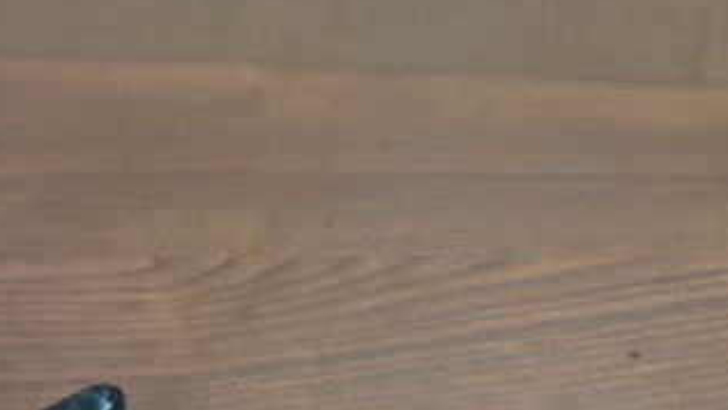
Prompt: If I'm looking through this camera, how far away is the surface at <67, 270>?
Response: 0.399m

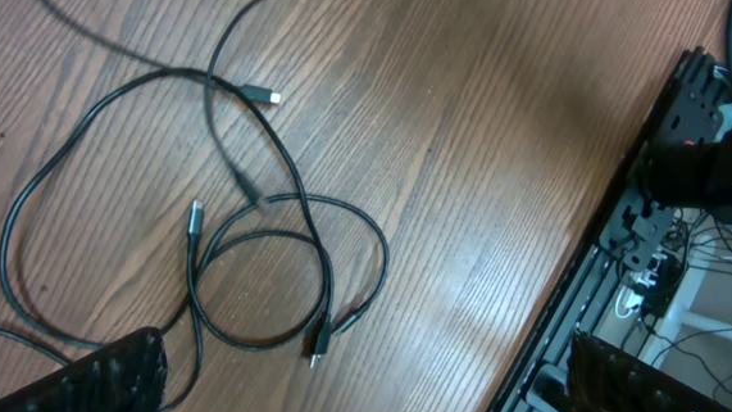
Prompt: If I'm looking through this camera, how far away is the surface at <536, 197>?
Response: 0.428m

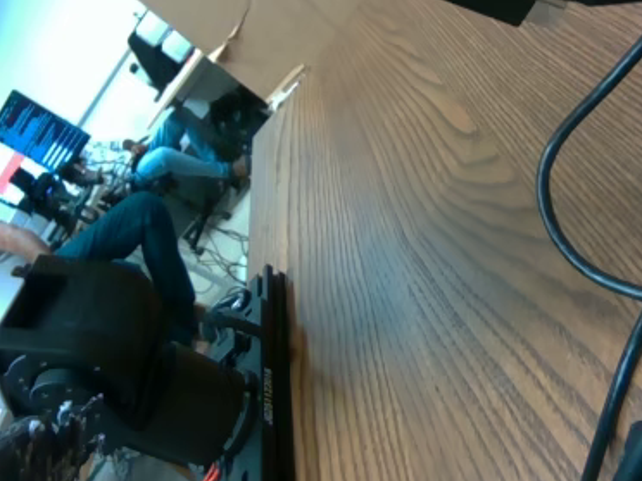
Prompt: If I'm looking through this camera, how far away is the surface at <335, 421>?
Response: 0.326m

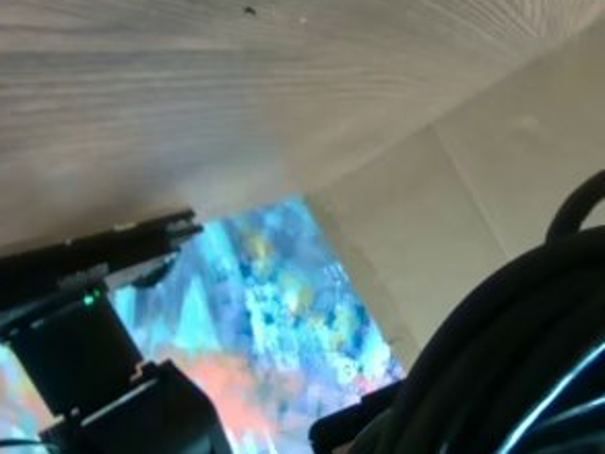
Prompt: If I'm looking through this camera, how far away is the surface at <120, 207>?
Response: 0.426m

